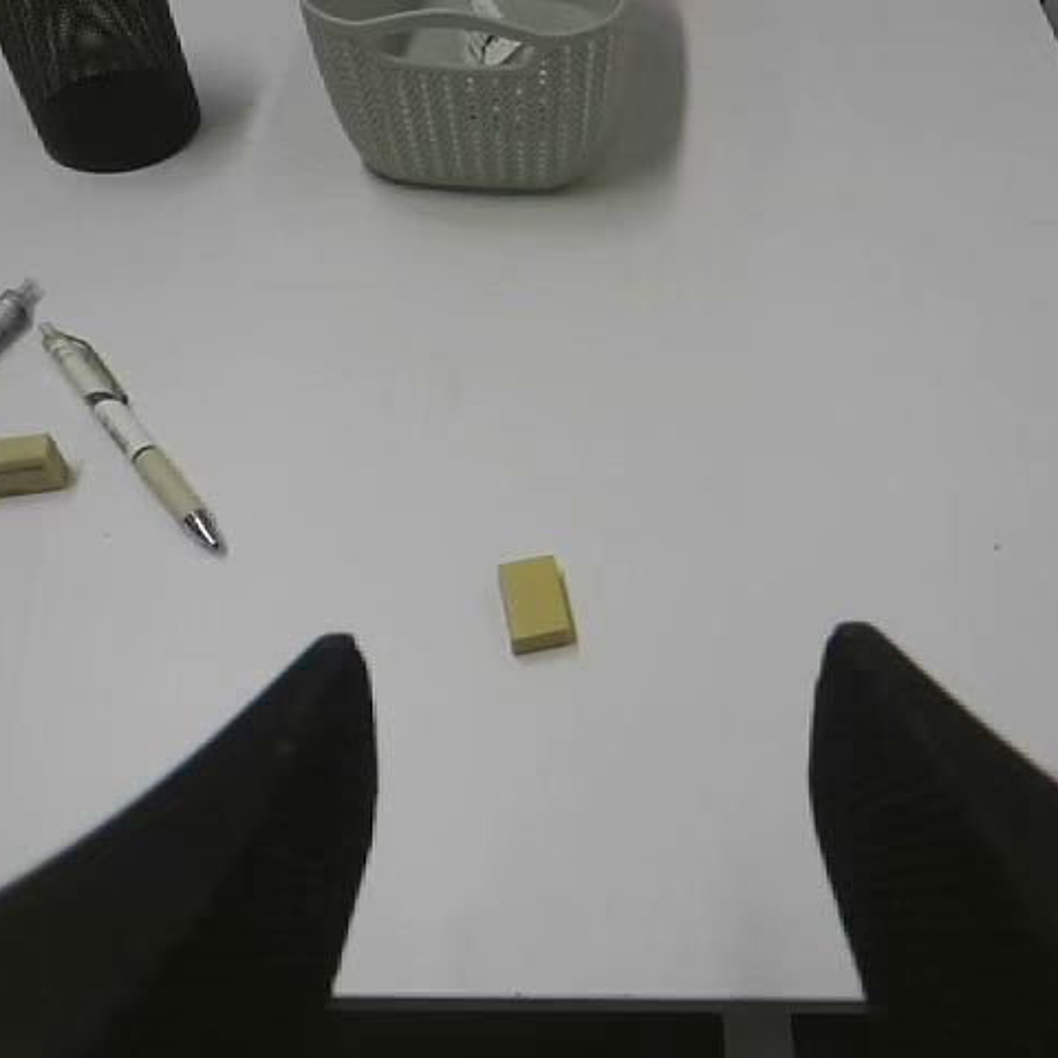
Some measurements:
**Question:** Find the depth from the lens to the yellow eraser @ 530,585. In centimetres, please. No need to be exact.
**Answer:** roughly 38 cm

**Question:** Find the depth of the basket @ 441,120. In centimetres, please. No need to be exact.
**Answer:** roughly 49 cm

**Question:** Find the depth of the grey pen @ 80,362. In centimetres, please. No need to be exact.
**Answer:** roughly 44 cm

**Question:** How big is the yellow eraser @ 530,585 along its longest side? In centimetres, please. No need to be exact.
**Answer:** roughly 3 cm

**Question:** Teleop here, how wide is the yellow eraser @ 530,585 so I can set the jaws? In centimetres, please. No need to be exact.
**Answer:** roughly 2 cm

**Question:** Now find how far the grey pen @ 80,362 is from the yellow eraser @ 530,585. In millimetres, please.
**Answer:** roughly 216 mm

